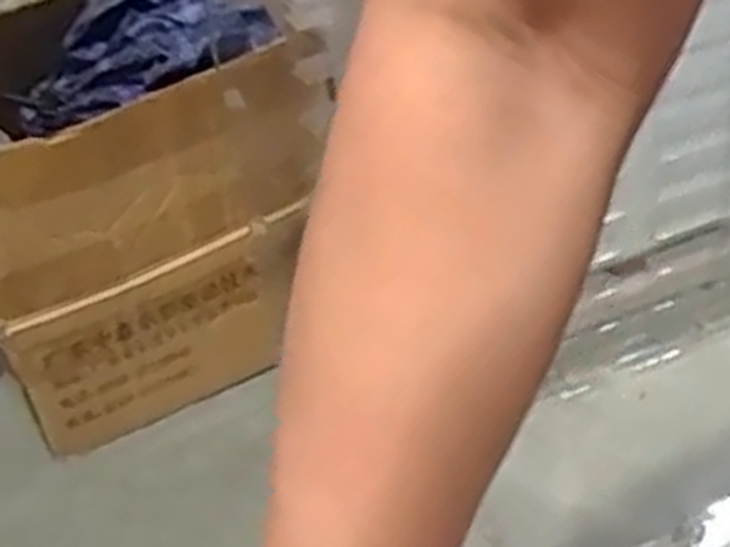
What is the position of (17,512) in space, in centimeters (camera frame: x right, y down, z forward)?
(-29.2, 20.1, 94.0)

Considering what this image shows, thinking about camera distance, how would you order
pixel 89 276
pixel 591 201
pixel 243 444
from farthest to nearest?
pixel 243 444
pixel 89 276
pixel 591 201

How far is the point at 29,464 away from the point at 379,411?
0.760 meters

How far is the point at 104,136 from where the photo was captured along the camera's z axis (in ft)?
2.680

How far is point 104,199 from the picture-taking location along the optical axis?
84.7 centimetres

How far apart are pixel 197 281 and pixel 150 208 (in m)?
0.087

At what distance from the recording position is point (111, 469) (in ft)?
3.167

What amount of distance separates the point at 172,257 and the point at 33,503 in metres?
0.244

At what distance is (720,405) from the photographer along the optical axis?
97.8 cm

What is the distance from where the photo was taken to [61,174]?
0.813 meters

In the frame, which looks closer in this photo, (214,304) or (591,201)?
(591,201)

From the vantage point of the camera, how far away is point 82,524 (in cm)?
92.5

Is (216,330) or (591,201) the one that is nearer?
(591,201)

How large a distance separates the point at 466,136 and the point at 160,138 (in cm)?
61.0

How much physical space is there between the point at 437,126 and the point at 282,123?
65.7 cm

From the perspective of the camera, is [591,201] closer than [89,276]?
Yes

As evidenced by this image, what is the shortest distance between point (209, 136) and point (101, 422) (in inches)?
10.78

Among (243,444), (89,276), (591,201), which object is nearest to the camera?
(591,201)

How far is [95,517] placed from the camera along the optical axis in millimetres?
928

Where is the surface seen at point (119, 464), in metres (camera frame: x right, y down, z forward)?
(-0.212, 0.166, 0.968)

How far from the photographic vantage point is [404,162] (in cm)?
27.0

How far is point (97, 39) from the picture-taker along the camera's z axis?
98.2 centimetres

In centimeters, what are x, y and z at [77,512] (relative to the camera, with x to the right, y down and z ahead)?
(-24.1, 20.0, 93.5)
